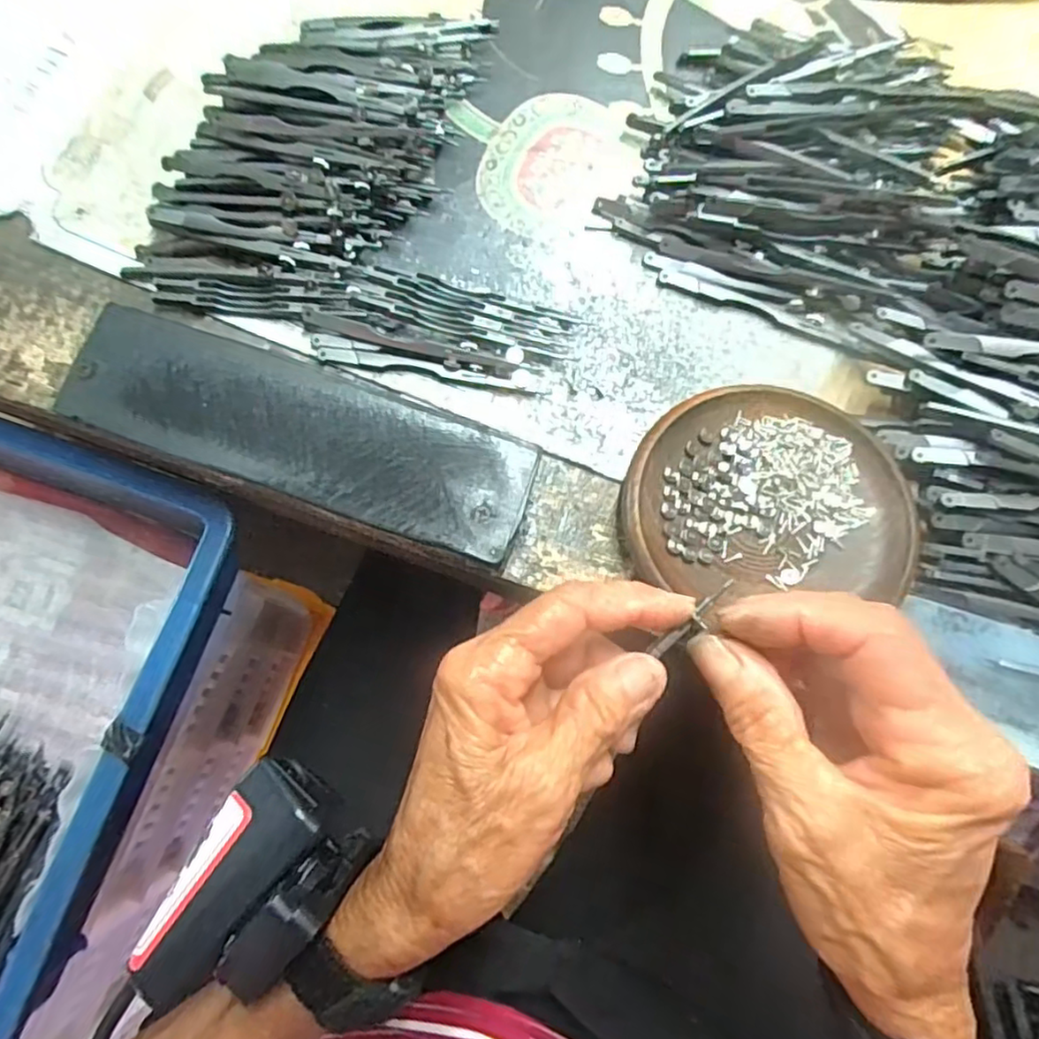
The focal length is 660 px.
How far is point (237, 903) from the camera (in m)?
0.18
